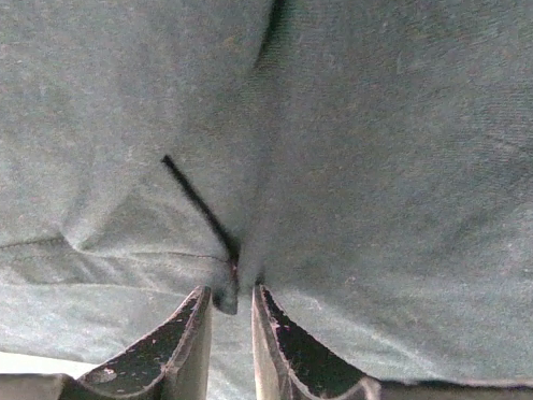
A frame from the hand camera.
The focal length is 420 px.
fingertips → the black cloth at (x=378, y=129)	7.9 centimeters
